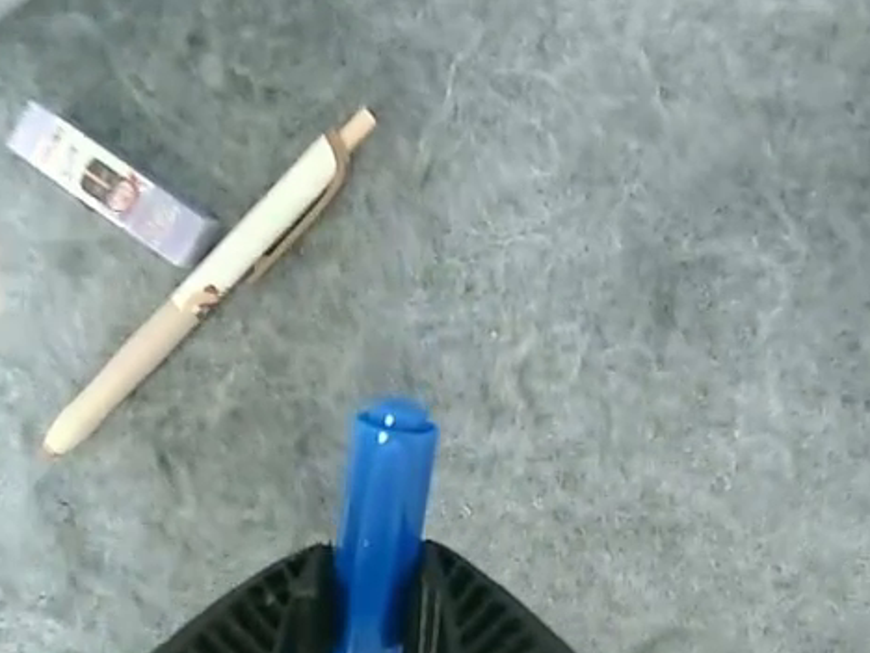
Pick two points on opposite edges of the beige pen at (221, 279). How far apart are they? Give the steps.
Real span ≈ 14.5 cm
Opposite edges: (57, 454), (374, 117)
Span in pixels = √((374 - 57)² + (454 - 117)²) = 463 px
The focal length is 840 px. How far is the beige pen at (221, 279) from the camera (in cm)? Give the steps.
Distance = focal length × real span / span in pixels = 840 × 14.5 / 463 = 26.3 cm
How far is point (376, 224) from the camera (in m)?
0.251
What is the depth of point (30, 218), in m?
0.266
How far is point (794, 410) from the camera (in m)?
0.240
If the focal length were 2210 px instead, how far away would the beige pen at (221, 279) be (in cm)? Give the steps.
Distance = focal length × real span / span in pixels = 2210 × 14.5 / 463 = 69.2 cm
